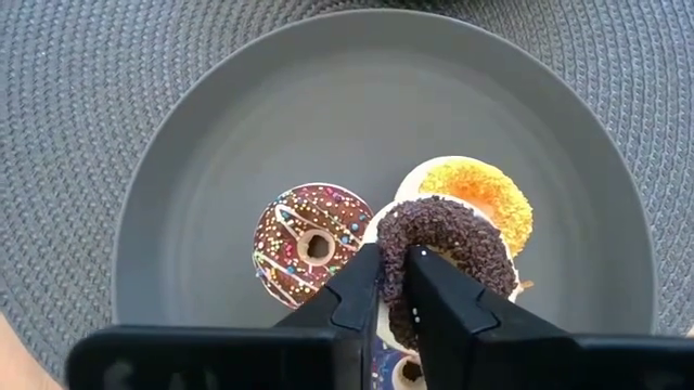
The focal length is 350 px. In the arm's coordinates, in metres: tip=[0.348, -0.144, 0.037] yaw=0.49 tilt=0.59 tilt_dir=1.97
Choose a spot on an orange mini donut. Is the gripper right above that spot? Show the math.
Orange mini donut: pixel (476, 194)
Where the gripper would land: (371, 265)
Gap right in the picture ~ 0.036 m
Gap up in the picture ~ 0.024 m
Picture right, in the arm's axes = (cos(yaw), sin(yaw)) = (cos(0.49), sin(0.49)) = (0.882, 0.471)
Picture up, in the arm's axes = (-sin(yaw), cos(yaw)) = (-0.471, 0.882)
Move = gap right * picture right + gap up * picture up = 0.036 * (0.882, 0.471) + 0.024 * (-0.471, 0.882) = (0.020, 0.038) m
Goal = tip + move = (0.348, -0.144) + (0.020, 0.038) = (0.368, -0.106) m
Distance to move = sqrt(0.020**2 + 0.038**2) = 0.043 m
Lined up (within 0.02 m)? 0.043 >= 0.02, so no
